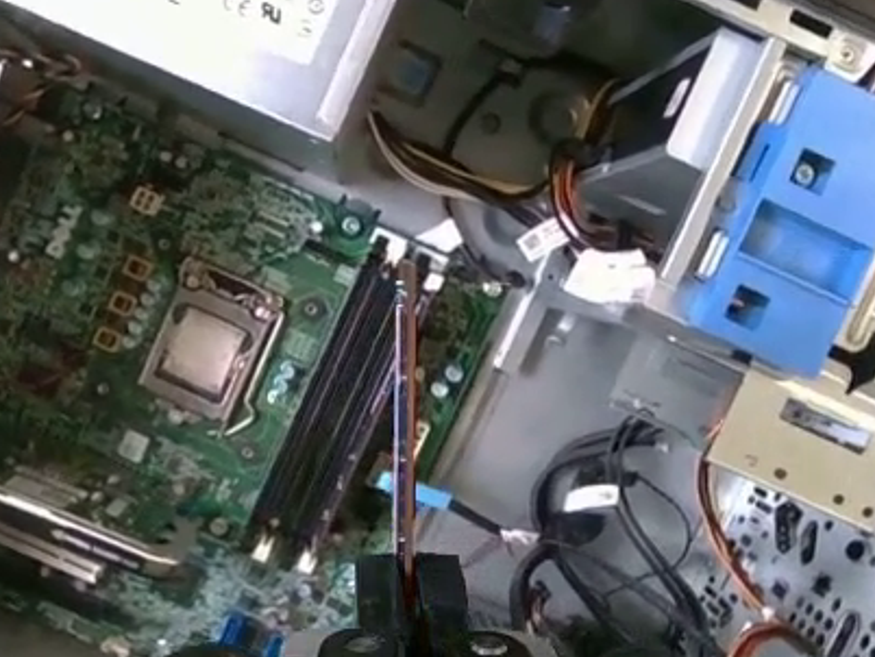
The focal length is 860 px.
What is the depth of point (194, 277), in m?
0.402
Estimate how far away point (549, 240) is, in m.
0.377
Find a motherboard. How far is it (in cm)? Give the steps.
Location: (136, 447)
Endpoints: (42, 619), (249, 159)
Size in the image = √((249 - 42)² + (619 - 159)²) = 504 px
Real size ≈ 24.4 cm
Depth = focal length · real size / size in the image = 860 · 24.4 / 504 = 41.6 cm
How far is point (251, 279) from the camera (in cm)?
40.3
